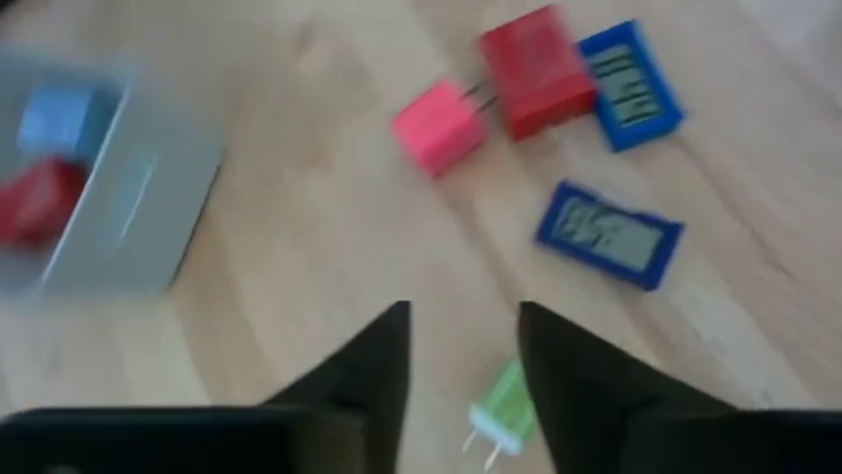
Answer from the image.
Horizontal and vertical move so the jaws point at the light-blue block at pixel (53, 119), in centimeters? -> left by 26.6 and up by 3.5
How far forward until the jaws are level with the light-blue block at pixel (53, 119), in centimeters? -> 20.3
